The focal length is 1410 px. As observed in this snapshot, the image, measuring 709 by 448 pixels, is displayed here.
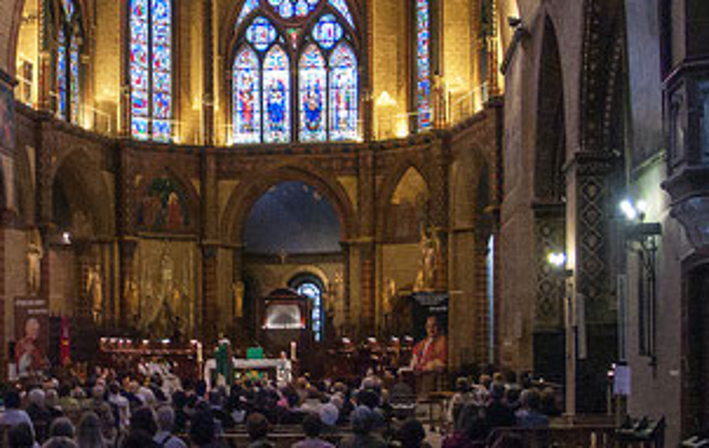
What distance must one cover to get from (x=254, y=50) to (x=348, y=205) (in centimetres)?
558

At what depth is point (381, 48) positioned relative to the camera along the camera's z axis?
133ft

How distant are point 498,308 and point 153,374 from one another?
781cm

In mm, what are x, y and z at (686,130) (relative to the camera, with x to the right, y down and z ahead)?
(2371, -679, 10468)

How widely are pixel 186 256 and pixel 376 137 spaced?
255 inches

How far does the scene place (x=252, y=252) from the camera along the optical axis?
1722 inches

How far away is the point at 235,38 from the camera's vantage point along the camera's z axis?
42.0 metres

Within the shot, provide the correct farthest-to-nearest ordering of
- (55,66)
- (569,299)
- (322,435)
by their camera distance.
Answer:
1. (55,66)
2. (569,299)
3. (322,435)

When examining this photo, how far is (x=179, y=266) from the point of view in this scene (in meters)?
40.6

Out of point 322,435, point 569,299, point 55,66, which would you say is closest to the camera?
point 322,435

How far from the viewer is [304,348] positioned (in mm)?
38119

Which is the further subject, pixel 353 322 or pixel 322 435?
pixel 353 322

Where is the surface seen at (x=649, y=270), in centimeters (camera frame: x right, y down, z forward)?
(308, 49, 1533)

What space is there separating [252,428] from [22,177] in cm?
2450

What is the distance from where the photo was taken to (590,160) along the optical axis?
19998 millimetres

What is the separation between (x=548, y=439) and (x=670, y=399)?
1496 millimetres

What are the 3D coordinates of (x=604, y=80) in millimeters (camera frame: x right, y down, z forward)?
(3336, -1929, 19430)

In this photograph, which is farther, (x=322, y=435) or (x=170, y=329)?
(x=170, y=329)

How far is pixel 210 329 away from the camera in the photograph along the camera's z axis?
40762mm

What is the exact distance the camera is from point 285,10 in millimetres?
42085

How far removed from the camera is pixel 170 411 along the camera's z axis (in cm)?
1139

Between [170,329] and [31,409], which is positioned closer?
[31,409]

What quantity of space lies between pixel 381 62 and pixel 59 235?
10.5m
